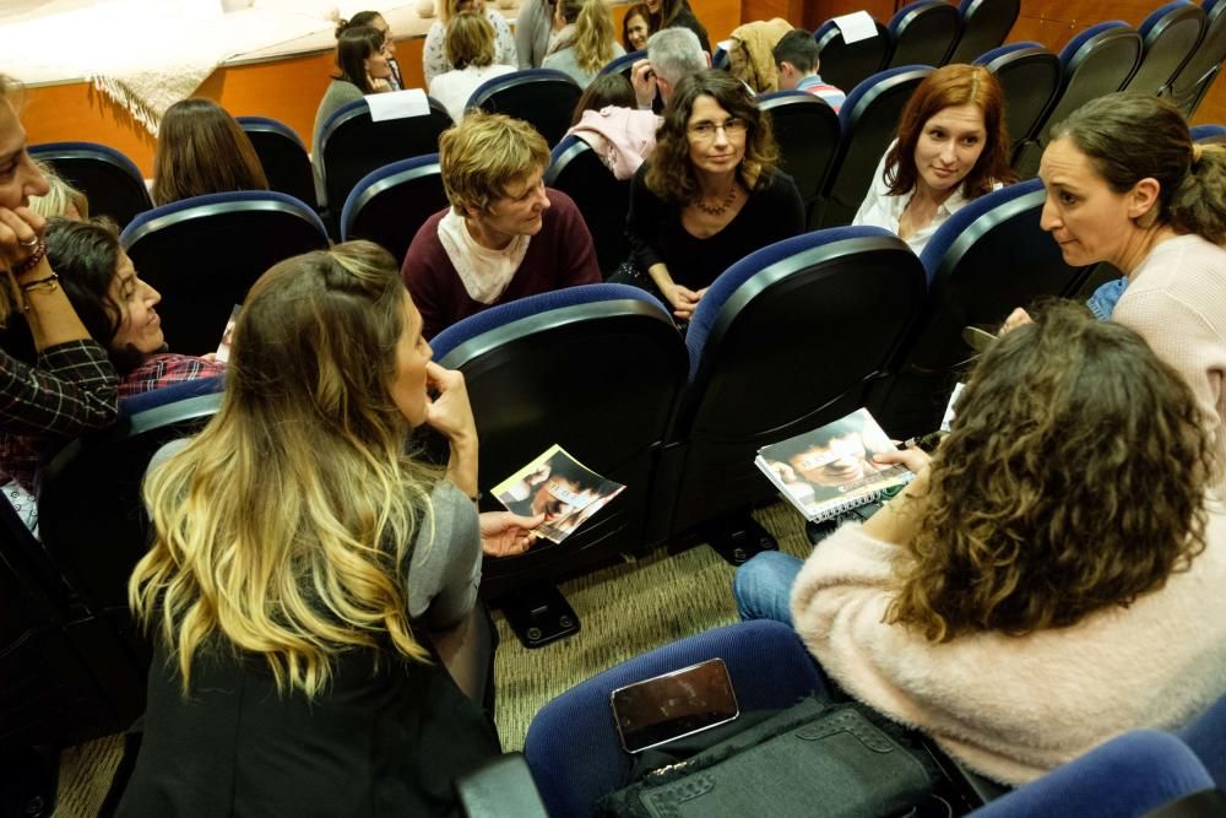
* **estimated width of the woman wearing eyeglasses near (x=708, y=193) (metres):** 0.447
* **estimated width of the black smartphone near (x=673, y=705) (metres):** 0.085
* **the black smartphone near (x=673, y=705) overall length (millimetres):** 161
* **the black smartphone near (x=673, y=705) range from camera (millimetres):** 1243
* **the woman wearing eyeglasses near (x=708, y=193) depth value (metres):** 2.420
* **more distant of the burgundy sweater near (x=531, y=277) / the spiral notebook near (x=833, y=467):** burgundy sweater
